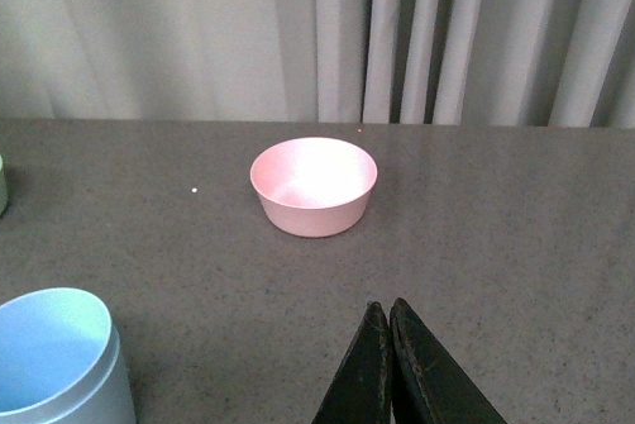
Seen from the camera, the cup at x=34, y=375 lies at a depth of 28.8 centimeters.
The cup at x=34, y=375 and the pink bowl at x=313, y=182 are 30.9 centimeters apart.
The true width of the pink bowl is 11.3 centimeters.
